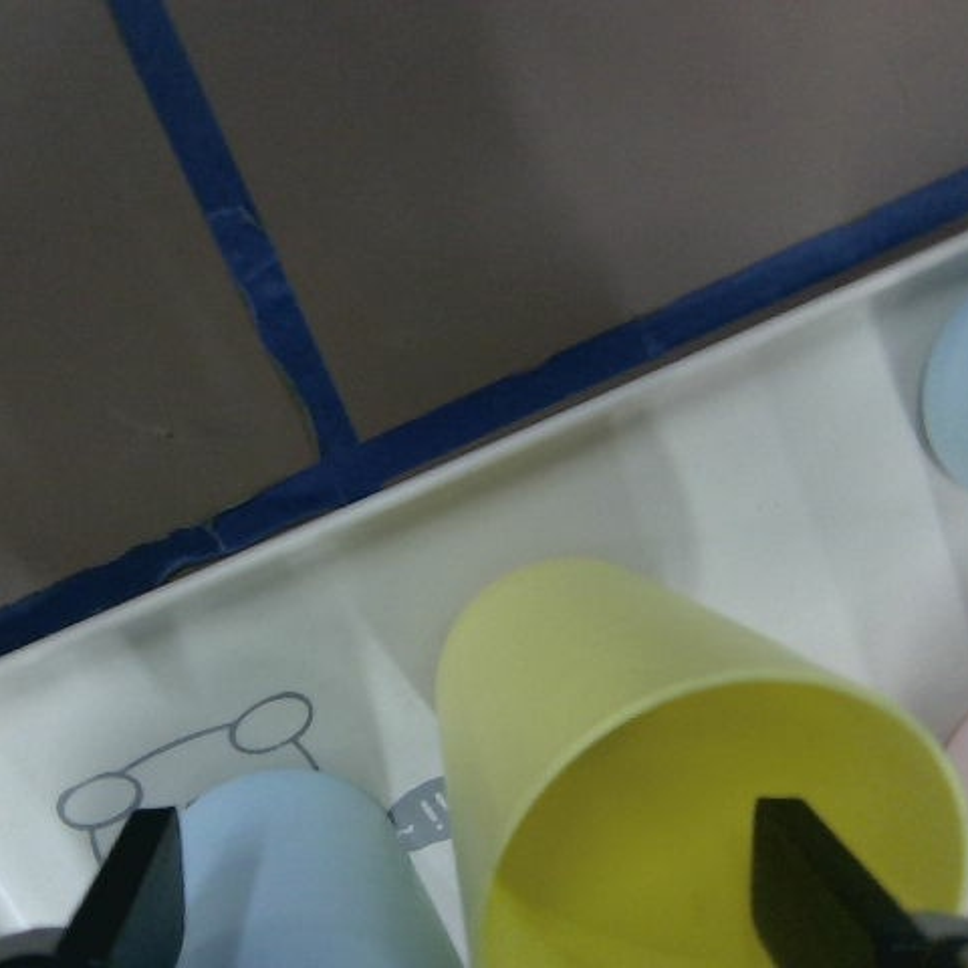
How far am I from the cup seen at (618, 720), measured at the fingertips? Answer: My estimate: 4.2 centimeters.
